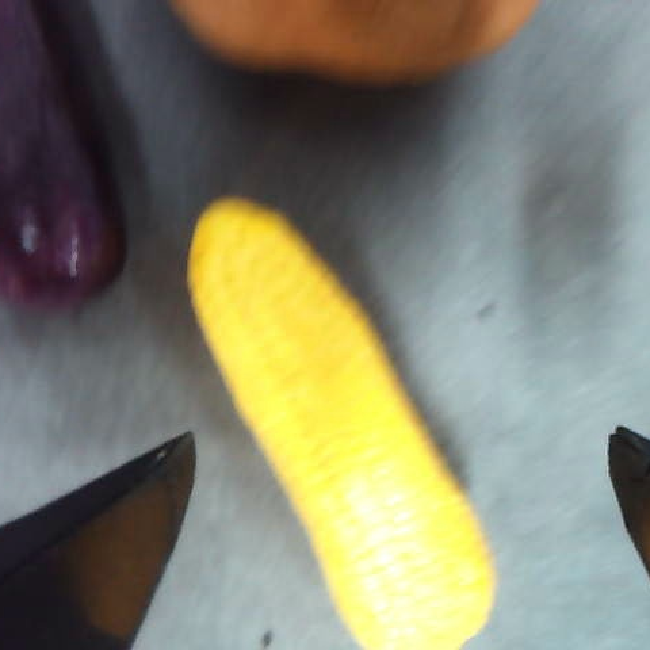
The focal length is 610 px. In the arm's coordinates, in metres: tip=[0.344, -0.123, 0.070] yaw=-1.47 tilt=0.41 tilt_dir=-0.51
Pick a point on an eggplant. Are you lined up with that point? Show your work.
Eggplant: at (29, 205)
Spot straight below the gripper: (386, 434)
Error right in the image: about -0.076 m
Error up in the image: about 0.054 m
Image right, in the arm's axes = (cos(yaw), sin(yaw)) = (cos(-1.47), sin(-1.47)) = (0.101, -0.995)
Image up, in the arm's axes = (-sin(yaw), cos(yaw)) = (0.995, 0.101)
Move = error right * image right + error up * image up = -0.076 * (0.101, -0.995) + 0.054 * (0.995, 0.101) = (0.046, 0.081) m
Goal = tip + move = (0.344, -0.123) + (0.046, 0.081) = (0.390, -0.042) m
Distance to move = sqrt(0.046^2 + 0.081^2) = 0.093 m
Lined up (within 0.02 m)? 0.093 >= 0.02, so no
